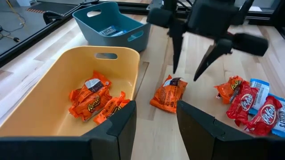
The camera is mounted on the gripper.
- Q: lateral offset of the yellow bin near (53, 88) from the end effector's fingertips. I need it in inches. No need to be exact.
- 6 in to the left.
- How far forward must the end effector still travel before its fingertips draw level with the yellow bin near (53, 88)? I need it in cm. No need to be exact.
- 12 cm.
